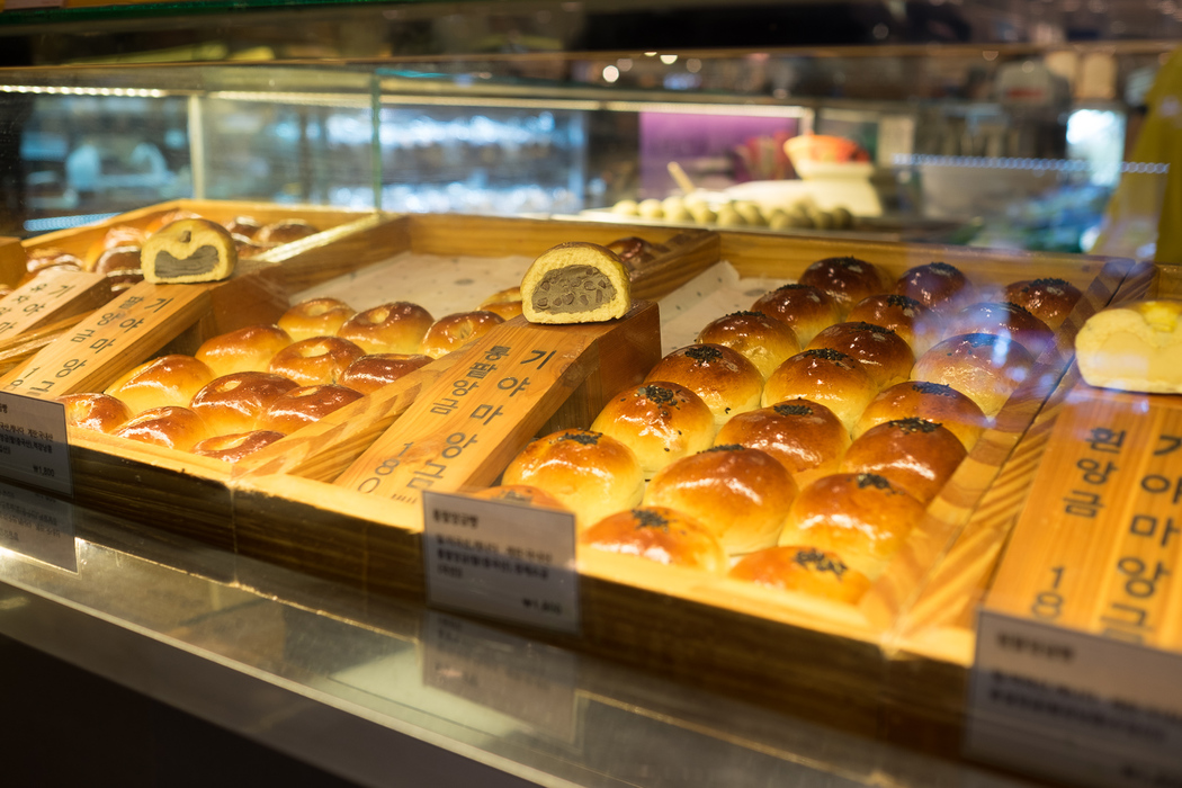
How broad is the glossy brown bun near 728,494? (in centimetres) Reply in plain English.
The glossy brown bun near 728,494 is approximately 7.5cm in width.
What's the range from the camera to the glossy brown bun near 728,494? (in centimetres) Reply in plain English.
In camera coordinates, the glossy brown bun near 728,494 has a depth of 65.1cm.
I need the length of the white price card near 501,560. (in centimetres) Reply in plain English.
From one end to the other, the white price card near 501,560 is roughly 8.3cm.
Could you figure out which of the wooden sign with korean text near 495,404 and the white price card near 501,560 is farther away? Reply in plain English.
Depth comparison of the wooden sign with korean text near 495,404 and the white price card near 501,560: the farther is the wooden sign with korean text.
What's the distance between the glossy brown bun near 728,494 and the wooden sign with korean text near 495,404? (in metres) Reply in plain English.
Going straight from the glossy brown bun near 728,494 to the wooden sign with korean text near 495,404 covers 0.162m.
